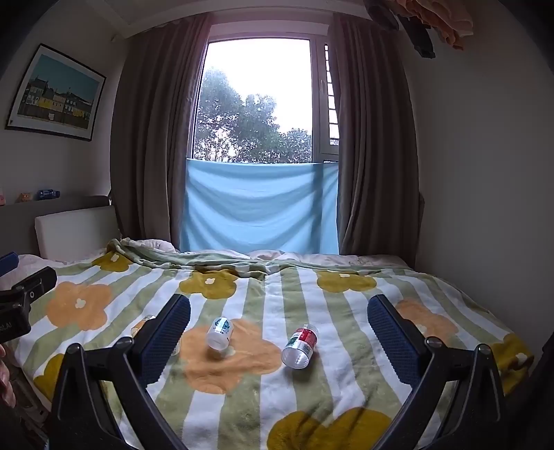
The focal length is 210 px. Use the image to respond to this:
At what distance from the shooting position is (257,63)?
1.246m

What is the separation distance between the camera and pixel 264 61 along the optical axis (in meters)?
1.243

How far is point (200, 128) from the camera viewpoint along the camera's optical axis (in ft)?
4.391

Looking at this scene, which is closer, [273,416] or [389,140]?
[273,416]

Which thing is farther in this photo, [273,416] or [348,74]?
[348,74]

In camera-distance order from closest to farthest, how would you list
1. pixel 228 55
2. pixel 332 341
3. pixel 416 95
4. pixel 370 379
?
pixel 370 379, pixel 332 341, pixel 416 95, pixel 228 55

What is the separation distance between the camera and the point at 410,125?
111.7 cm

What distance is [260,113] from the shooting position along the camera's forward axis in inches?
52.89

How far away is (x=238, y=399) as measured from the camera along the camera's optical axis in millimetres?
323

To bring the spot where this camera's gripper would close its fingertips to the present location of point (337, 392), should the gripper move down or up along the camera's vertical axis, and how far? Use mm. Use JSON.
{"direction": "down", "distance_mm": 288}

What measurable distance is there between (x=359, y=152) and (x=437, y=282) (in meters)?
0.877

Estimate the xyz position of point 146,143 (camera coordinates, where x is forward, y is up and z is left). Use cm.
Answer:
(108.1, 59.5, 84.1)

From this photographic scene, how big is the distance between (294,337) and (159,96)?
153.0cm

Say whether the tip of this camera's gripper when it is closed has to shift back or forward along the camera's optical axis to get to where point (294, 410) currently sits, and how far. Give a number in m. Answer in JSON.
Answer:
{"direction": "forward", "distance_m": 0.170}

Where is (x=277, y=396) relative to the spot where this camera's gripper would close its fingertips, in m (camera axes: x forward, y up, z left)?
(0.206, -0.285, 0.001)

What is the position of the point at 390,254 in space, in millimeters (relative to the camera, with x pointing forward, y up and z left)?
(1311, -129, -776)

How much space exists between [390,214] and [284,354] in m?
1.194

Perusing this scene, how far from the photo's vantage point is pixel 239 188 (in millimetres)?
1399

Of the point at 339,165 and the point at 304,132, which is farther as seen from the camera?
the point at 304,132

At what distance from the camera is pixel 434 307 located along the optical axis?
57.5cm

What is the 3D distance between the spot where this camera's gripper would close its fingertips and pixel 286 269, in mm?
832

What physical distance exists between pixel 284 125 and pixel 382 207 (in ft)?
2.890

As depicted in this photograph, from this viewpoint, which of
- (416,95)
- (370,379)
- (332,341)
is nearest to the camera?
(370,379)

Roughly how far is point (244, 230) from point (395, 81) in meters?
1.576

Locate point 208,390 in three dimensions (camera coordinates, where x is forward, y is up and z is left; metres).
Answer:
(0.345, -0.326, 0.145)

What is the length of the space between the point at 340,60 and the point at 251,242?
146.3cm

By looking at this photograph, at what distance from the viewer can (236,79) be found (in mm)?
1271
